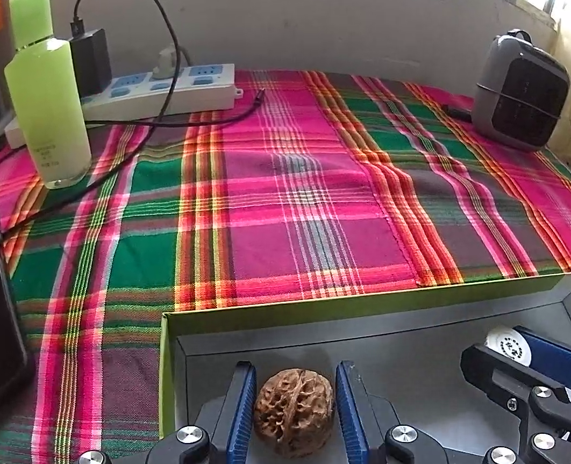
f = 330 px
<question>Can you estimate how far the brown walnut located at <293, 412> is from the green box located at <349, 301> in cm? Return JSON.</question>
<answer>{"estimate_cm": 4.5}</answer>
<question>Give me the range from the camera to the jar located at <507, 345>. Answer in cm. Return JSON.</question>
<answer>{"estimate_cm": 12.0}</answer>
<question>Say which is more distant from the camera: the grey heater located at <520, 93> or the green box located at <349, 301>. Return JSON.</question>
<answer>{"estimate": "grey heater"}</answer>
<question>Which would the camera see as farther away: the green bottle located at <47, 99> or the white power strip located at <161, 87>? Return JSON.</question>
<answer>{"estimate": "white power strip"}</answer>
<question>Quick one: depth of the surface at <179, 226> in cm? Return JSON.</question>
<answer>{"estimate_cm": 18.5}</answer>
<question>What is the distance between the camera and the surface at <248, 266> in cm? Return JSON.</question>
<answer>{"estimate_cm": 16.7}</answer>
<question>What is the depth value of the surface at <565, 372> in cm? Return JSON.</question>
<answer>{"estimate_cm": 10.3}</answer>
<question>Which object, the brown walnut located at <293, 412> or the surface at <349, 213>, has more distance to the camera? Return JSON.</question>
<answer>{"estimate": "surface at <349, 213>"}</answer>
